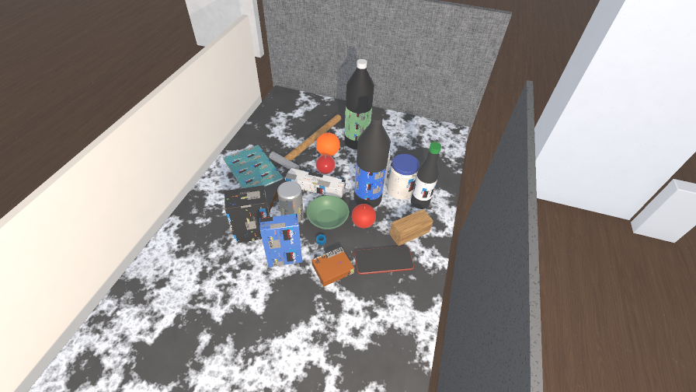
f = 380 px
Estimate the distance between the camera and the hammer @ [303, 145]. About 130.1 cm
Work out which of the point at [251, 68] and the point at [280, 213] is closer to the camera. The point at [280, 213]
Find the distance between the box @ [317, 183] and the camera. About 116.5 cm
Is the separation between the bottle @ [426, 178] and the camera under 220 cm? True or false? True
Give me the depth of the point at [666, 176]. About 178.7 cm
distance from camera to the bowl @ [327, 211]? About 113.6 cm
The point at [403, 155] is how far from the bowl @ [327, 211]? About 28.7 cm
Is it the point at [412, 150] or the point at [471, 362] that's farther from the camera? The point at [412, 150]
